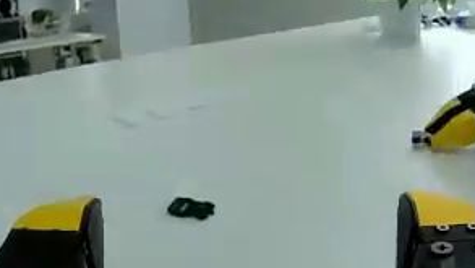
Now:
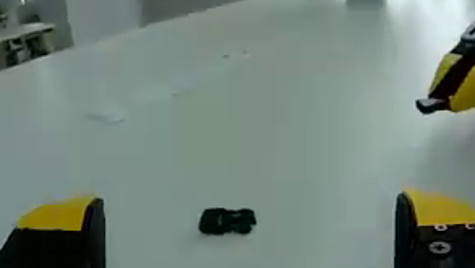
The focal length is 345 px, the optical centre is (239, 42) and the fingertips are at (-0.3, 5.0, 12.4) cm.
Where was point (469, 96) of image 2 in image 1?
[448, 139]
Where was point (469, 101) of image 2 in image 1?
[448, 143]
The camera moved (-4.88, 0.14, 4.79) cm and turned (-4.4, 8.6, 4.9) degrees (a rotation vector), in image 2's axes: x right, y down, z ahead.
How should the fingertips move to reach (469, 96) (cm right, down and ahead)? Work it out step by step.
Same point in image 1: (448, 139)
Lens distortion: too large to triangulate
Depth ≈ 20.5 cm
Right of the camera ≈ 16.5 cm
Down from the camera ≈ 3.9 cm
From the fingertips = (right, down, depth) − fingertips = (16.5, 3.9, 20.5) − (-0.3, 5.0, 12.4) = (16.8, -1.1, 8.1) cm
Would closing now pinch that exact spot? no
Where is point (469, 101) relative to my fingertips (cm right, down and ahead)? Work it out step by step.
Same point in image 1: (448, 143)
Lens distortion: too large to triangulate
Depth ≈ 20.6 cm
Right of the camera ≈ 16.6 cm
Down from the camera ≈ 4.3 cm
From the fingertips = (right, down, depth) − fingertips = (16.6, 4.3, 20.6) − (-0.3, 5.0, 12.4) = (16.9, -0.7, 8.2) cm
Would closing now pinch that exact spot? no
